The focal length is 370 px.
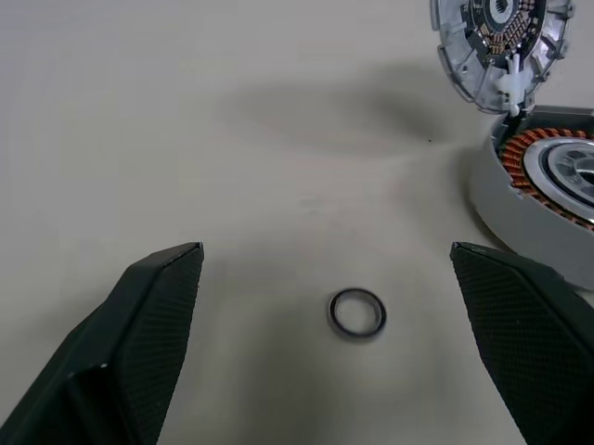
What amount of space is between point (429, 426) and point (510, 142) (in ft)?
0.44

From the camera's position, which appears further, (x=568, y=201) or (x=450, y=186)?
(x=450, y=186)

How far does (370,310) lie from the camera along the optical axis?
129mm

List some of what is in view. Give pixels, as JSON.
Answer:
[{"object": "small metal ring", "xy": [357, 313]}]

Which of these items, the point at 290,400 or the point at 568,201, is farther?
the point at 568,201

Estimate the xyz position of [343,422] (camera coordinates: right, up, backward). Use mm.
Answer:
(13, -56, -103)

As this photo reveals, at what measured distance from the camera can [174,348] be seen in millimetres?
79

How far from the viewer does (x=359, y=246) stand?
148mm

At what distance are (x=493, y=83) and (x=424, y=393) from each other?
0.14 metres

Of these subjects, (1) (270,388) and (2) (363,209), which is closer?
(1) (270,388)

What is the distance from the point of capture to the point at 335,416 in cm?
10.4

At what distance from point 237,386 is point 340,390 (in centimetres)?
3.1

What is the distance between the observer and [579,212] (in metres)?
0.13

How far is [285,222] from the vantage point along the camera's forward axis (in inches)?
6.15

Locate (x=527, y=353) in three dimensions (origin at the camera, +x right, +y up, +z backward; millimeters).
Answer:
(45, -25, -70)

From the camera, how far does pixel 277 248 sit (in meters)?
0.14

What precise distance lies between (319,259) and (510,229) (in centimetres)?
7.7

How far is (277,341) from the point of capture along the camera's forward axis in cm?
11.9
